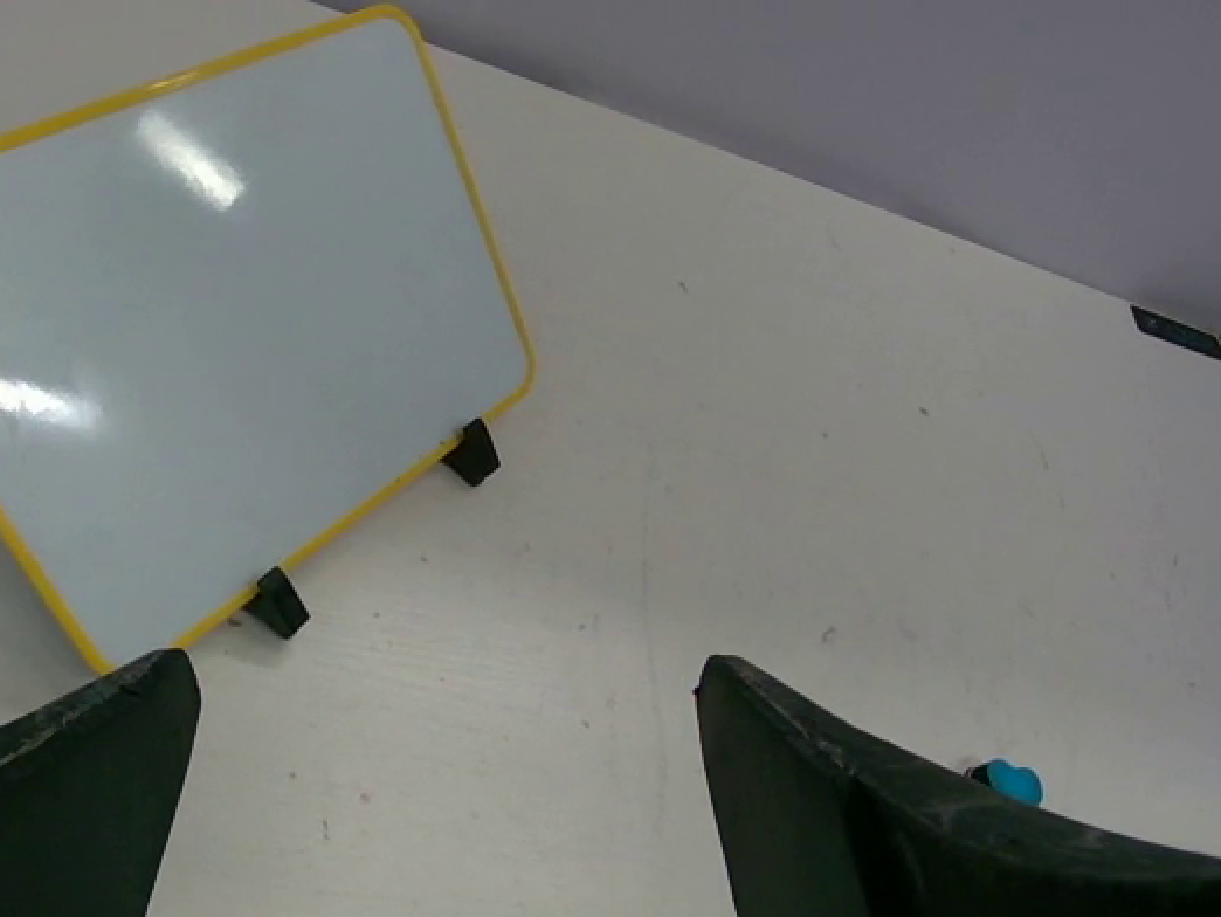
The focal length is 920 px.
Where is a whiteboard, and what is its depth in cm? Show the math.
Location: (178, 305)
Opposite edges: (100, 101), (265, 568)
Size in the image = √((265 - 100)² + (568 - 101)²) = 495 px
Actual size ≈ 20.5 cm
Depth = focal length · actual size / size in the image = 920 · 20.5 / 495 = 38.1 cm
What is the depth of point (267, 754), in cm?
42.6
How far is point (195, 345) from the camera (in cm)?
39.9
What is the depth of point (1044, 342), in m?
0.774
